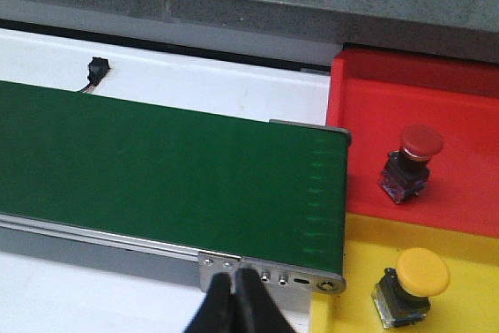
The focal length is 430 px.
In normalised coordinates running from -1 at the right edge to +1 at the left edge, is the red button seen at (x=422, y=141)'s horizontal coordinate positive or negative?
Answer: Negative.
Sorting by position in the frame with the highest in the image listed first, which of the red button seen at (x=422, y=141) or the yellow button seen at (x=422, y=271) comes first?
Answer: The red button.
